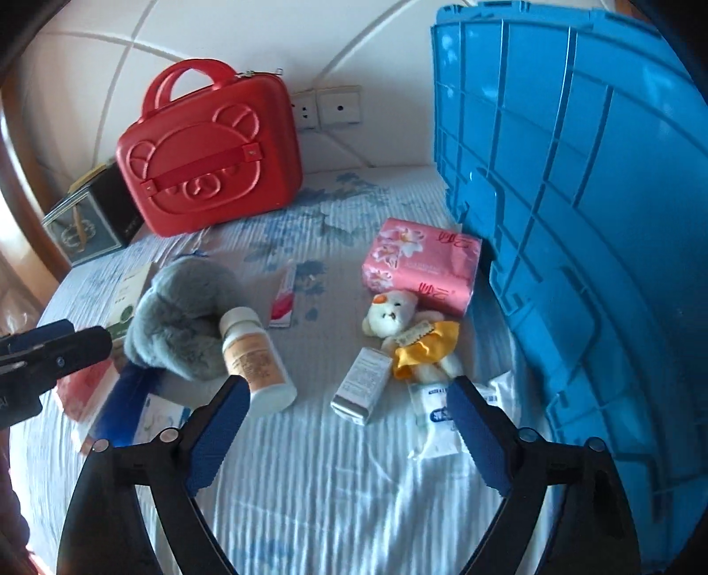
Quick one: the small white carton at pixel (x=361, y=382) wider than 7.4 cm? no
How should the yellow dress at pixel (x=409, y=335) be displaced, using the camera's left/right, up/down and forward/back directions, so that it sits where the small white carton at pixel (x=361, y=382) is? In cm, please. left 3.8 cm, down 3.3 cm, back 1.4 cm
